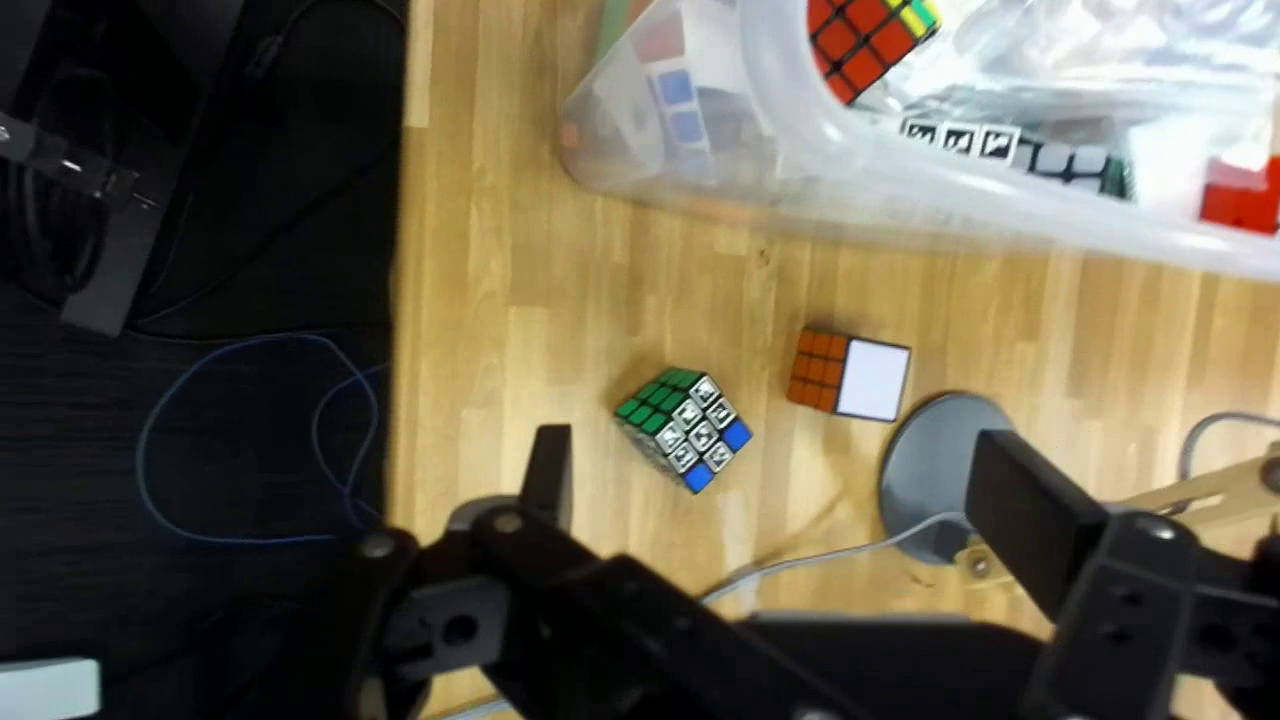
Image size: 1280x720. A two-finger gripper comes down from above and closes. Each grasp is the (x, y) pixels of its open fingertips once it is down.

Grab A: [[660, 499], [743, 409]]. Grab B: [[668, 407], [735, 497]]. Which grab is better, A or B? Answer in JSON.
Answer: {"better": "A", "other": "finger_hits_object"}

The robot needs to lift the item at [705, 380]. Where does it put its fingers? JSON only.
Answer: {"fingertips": [[647, 485], [713, 368]]}

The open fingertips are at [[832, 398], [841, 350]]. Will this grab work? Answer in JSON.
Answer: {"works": false, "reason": "too_narrow"}

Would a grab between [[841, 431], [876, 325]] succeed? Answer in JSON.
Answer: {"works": true}

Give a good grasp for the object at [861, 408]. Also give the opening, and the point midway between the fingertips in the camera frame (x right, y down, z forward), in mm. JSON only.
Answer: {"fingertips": [[833, 432], [858, 318]], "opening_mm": 85, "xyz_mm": [150, 9, 535]}

